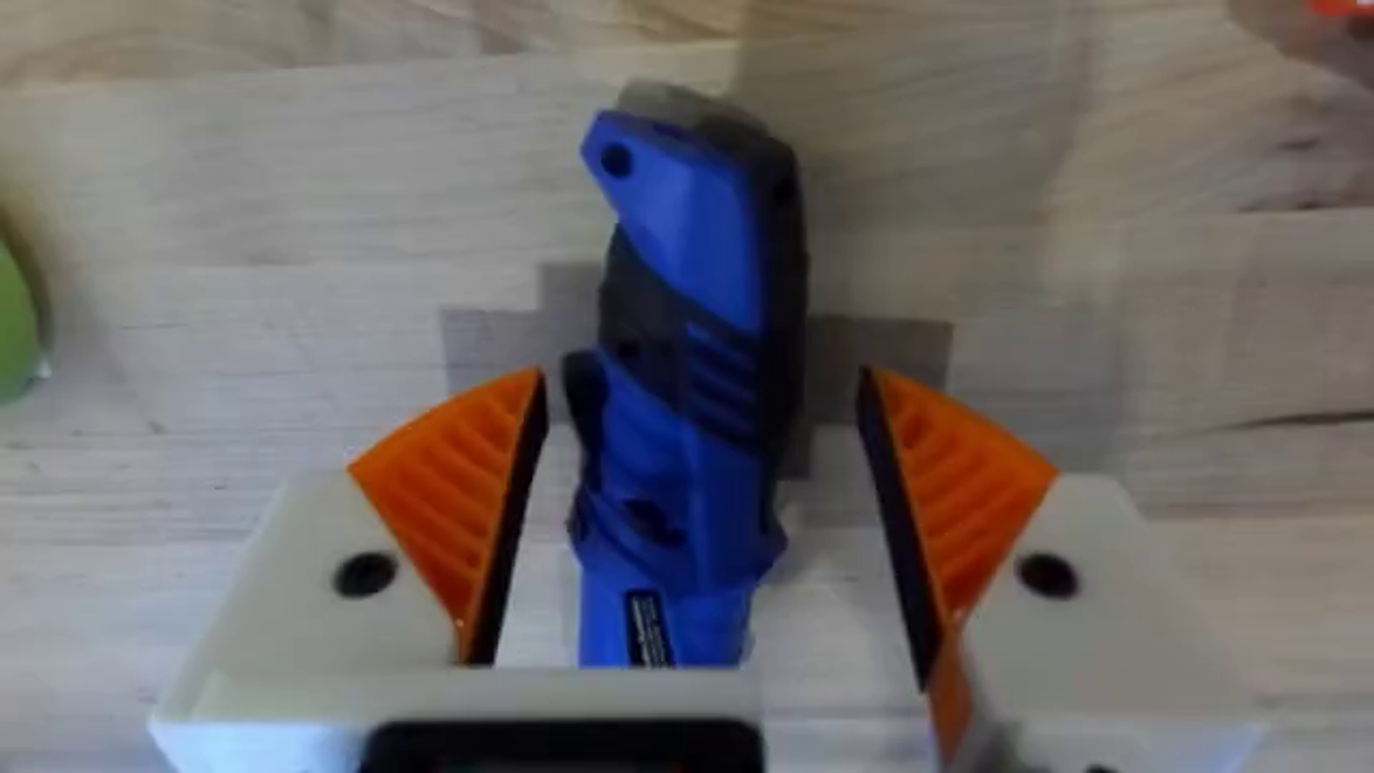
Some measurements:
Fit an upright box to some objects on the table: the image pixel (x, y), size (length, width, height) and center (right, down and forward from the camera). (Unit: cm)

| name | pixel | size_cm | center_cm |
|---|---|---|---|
| blue cordless screwdriver | [685, 402] | [13.5, 5.2, 4.3] | [-0.1, 0.5, 19.1] |

